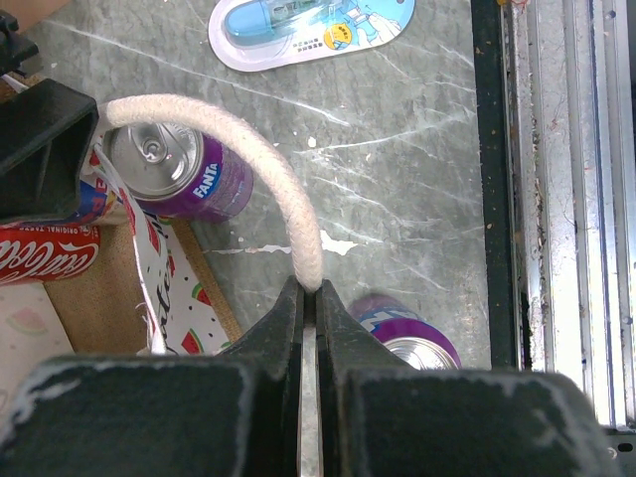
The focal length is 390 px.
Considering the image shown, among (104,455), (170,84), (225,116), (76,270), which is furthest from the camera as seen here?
(170,84)

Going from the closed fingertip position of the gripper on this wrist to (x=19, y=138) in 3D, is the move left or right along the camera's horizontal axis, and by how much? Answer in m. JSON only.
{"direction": "left", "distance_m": 0.097}

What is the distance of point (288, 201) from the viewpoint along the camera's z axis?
0.406 ft

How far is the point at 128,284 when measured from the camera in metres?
0.312

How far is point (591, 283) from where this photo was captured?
0.995ft

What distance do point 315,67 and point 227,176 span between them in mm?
143

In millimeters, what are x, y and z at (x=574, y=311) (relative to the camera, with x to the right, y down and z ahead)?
(203, 55, 303)

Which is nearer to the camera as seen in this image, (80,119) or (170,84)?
(80,119)

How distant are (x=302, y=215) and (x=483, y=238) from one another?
229 millimetres

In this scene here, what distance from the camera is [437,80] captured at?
31.1 cm

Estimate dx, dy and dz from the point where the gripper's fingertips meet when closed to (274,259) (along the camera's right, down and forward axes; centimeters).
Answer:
(-3.5, -0.4, 16.2)

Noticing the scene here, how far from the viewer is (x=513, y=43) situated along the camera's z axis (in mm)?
312

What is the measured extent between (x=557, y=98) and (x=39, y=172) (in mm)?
349

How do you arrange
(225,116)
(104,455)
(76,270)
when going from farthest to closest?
(76,270) > (225,116) > (104,455)

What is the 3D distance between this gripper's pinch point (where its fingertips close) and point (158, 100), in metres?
0.088

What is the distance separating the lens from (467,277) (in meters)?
0.307

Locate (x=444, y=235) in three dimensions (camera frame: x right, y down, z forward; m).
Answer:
(0.101, -0.005, 0.308)

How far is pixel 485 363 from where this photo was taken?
305 millimetres

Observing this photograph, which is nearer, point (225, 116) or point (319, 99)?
point (225, 116)

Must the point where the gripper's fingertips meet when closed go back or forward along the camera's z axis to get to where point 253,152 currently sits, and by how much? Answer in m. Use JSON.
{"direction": "back", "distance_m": 0.026}

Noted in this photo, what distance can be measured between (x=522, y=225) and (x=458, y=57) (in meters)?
0.145

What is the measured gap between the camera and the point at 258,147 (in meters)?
0.124

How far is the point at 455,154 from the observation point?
310mm

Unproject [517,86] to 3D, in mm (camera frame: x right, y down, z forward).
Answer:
(161, -124, 310)

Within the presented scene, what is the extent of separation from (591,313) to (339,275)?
0.659 ft

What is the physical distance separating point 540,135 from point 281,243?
224 mm

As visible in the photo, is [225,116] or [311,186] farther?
[311,186]
